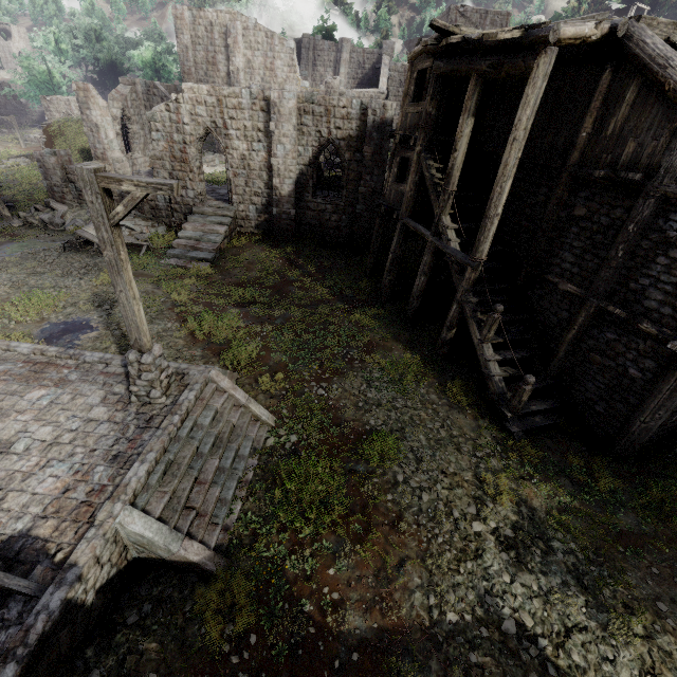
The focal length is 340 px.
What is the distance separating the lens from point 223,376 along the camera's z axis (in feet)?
29.0

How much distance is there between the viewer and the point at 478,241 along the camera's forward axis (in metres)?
10.2

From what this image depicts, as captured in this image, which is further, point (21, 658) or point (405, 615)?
point (405, 615)

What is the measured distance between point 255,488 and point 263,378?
367 cm

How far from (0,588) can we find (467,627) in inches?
286

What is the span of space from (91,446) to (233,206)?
17.3 m

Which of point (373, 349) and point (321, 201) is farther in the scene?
point (321, 201)

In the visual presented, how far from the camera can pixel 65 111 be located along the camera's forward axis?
40938 millimetres

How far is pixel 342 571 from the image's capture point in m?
6.59

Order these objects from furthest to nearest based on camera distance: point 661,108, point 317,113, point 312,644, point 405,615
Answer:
1. point 317,113
2. point 661,108
3. point 405,615
4. point 312,644

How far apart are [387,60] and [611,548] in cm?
4376

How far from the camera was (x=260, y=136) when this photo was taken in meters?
18.4

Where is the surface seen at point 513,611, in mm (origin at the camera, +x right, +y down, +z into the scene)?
(3257, 5087, 6297)

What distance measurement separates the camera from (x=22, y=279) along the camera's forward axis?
14852 mm

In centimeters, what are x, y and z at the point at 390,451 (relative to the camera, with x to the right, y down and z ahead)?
(132, 284, 854)

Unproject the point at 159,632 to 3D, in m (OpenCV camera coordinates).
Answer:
(-2.98, 4.88, 5.63)

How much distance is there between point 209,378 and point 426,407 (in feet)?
21.0

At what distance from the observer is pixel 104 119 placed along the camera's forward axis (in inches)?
904

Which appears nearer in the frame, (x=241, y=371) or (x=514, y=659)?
(x=514, y=659)

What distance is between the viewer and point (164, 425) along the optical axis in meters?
7.10

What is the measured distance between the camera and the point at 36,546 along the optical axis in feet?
17.0

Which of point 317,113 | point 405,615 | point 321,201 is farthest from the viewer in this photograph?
point 321,201

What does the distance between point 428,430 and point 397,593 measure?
4.29m
